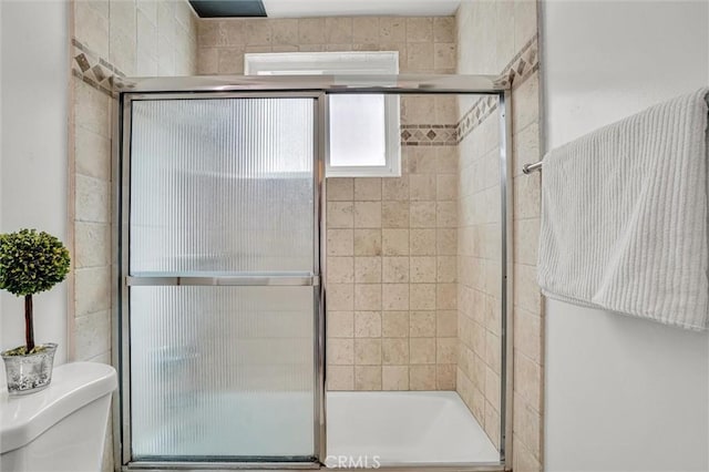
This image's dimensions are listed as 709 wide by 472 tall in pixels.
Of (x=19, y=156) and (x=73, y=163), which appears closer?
(x=19, y=156)

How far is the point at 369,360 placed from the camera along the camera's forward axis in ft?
8.12

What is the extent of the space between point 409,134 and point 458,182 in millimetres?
390

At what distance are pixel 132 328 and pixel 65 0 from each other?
1.10 metres

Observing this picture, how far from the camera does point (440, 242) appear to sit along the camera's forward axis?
2.46 meters

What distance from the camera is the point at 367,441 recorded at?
7.13 ft

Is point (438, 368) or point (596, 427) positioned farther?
point (438, 368)

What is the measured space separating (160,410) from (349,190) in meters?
1.44

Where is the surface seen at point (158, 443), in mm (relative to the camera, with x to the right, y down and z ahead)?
(-717, 762, 1564)

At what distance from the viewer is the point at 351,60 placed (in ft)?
8.16

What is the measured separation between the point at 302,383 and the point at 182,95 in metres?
1.14

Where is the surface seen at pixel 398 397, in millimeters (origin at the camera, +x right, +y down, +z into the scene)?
(247, 910, 2408)

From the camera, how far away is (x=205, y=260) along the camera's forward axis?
1545 mm

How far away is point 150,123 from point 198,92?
219mm

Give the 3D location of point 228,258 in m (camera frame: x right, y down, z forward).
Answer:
(-0.46, 0.08, 1.54)

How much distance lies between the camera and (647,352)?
862mm

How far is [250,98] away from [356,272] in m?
1.22

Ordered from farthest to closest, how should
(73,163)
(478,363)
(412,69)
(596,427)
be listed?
(412,69) → (478,363) → (73,163) → (596,427)

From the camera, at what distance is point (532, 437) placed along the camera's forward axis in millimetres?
1376

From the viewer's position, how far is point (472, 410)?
214 cm

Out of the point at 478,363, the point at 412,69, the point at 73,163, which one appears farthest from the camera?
the point at 412,69

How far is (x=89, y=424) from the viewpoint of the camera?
1.09m

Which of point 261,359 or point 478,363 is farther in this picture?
point 478,363
